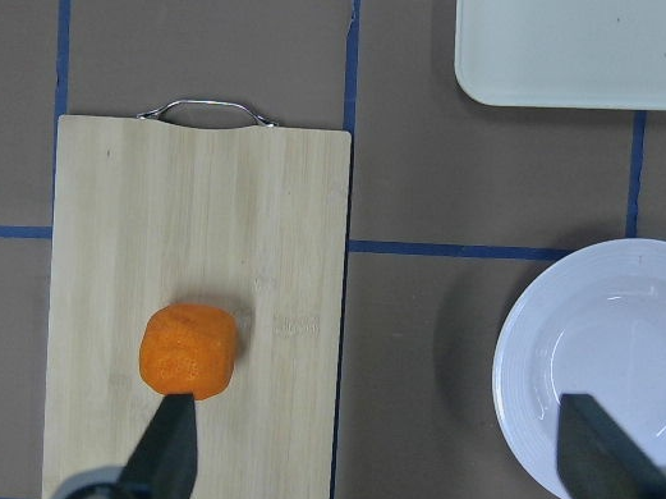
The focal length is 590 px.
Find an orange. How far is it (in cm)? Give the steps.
Pixel: (189, 349)
Endpoints: (141, 343), (236, 357)
Span in pixels = √((236 - 141)² + (357 - 343)²) = 96 px
Real span ≈ 7.1 cm
Depth = focal length · real span / span in pixels = 590 · 7.1 / 96 = 43.6 cm
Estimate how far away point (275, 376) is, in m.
0.494
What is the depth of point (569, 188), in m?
0.496
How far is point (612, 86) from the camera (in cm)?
48.9
